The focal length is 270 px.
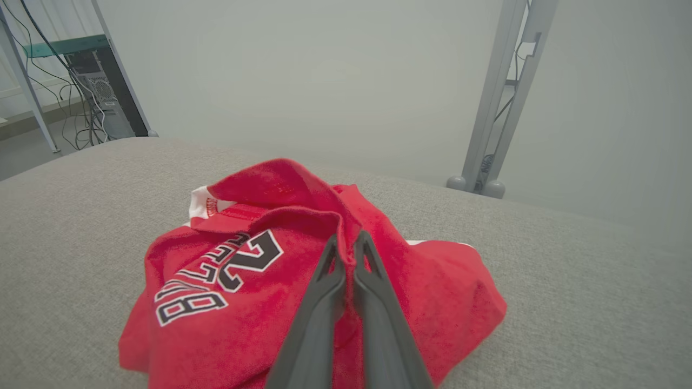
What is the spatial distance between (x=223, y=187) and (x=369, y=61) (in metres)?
0.47

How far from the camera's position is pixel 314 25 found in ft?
1.71

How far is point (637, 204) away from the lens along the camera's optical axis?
0.46 meters

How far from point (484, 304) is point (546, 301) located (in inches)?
3.64

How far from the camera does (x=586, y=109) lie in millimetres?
428

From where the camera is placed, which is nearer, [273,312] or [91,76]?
[273,312]

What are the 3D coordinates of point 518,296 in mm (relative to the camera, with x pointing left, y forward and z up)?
(-112, 171, -67)

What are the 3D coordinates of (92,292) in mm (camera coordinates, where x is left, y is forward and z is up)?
(174, 177, -68)

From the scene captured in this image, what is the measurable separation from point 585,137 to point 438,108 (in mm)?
253

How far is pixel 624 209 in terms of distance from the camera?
1.567 ft

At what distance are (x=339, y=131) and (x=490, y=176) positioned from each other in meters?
0.34

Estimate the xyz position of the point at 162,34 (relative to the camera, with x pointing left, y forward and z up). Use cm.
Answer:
(46.5, 66.4, 40.6)

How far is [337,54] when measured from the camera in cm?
53.5

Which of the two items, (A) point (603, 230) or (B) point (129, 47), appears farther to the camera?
(B) point (129, 47)

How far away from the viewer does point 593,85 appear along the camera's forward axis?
40.7 cm

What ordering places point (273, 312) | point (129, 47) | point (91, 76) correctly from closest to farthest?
point (273, 312)
point (129, 47)
point (91, 76)

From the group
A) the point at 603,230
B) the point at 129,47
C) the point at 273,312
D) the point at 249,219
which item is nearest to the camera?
the point at 273,312

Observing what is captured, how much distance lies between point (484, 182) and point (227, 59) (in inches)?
25.79

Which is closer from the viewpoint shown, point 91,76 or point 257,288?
point 257,288

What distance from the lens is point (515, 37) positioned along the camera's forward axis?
420 mm

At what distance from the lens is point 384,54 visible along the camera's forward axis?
502 millimetres

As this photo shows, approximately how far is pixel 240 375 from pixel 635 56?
1.957 feet

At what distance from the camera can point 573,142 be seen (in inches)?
18.14
